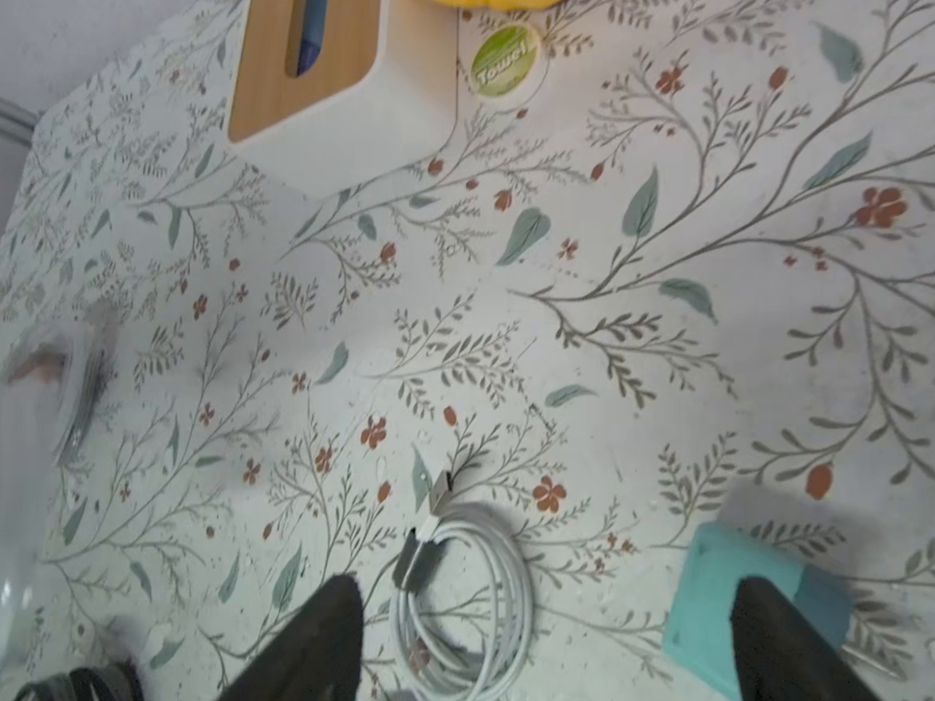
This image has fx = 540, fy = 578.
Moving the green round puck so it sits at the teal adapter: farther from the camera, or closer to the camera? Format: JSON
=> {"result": "closer"}
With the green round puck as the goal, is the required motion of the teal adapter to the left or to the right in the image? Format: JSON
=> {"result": "left"}
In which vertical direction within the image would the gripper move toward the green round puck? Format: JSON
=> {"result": "up"}
